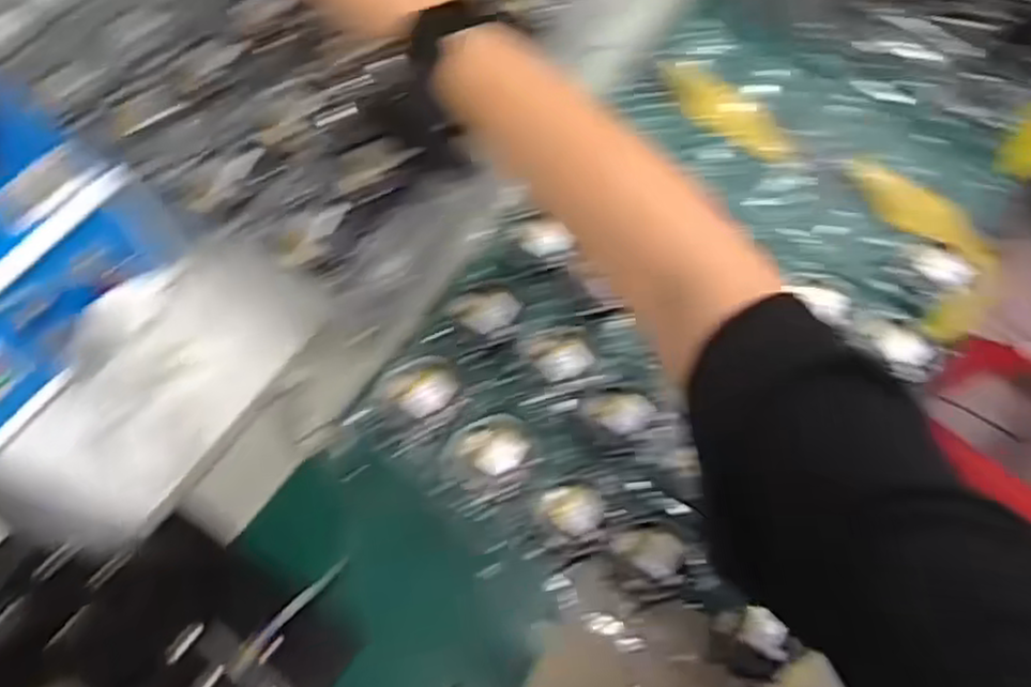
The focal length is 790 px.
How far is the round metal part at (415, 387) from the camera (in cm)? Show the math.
Edge pixels: (389, 403), (454, 371)
Physical span: about 4.5 cm
Span in the image = sqrt((454 - 389)^2 + (403 - 371)^2) = 72 px
Depth = focal length * physical span / span in the image = 790 * 4.5 / 72 = 49.4 cm
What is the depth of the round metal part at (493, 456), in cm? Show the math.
Edge pixels: (442, 453), (533, 453)
Physical span: about 5.5 cm
Span in the image = 533 - 442 = 91 px
Depth = focal length * physical span / span in the image = 790 * 5.5 / 91 = 47.7 cm
